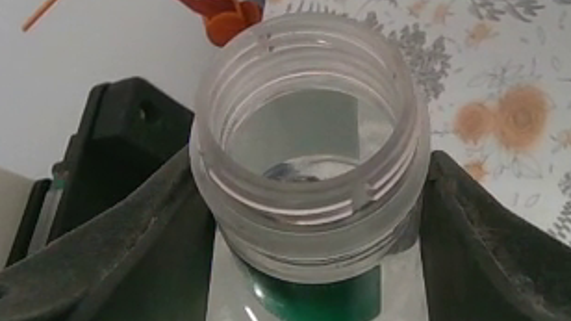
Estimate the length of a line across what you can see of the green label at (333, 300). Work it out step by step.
Real span ≈ 2.5 cm
Edges: (260, 299), (380, 301)
Apparent span = √((380 - 260)² + (301 - 299)²) = 120 px
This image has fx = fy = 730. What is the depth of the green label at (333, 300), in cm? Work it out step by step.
Depth = focal length × real span / apparent span = 730 × 2.5 / 120 = 15.2 cm
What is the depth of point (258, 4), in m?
0.874
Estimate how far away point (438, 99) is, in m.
0.560
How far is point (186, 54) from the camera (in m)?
0.820
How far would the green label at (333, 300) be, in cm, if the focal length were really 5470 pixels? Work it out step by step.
Depth = focal length × real span / apparent span = 5470 × 2.5 / 120 = 114.0 cm
